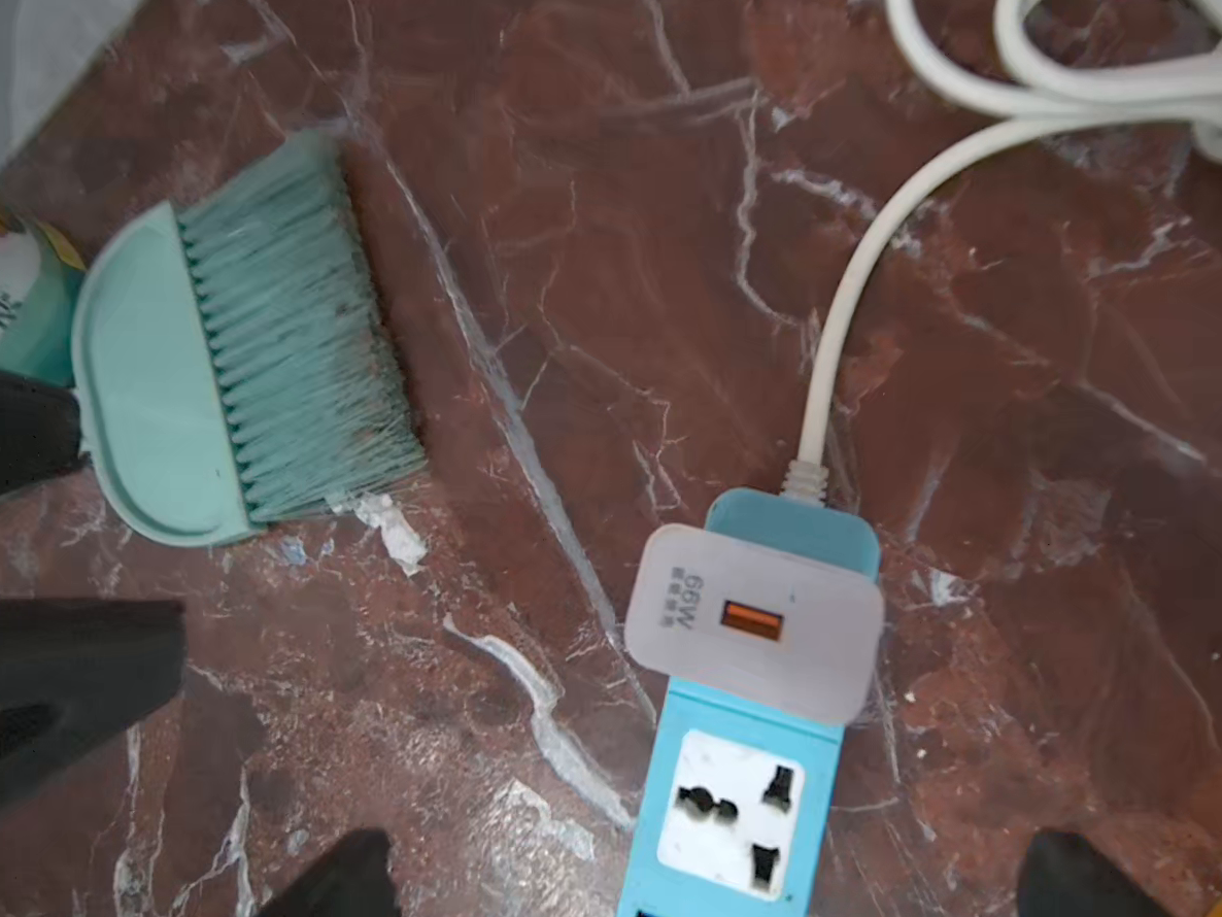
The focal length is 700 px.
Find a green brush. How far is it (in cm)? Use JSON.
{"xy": [232, 353], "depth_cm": 24.4}
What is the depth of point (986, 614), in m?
0.212
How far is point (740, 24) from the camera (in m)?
0.244
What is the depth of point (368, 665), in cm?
23.4
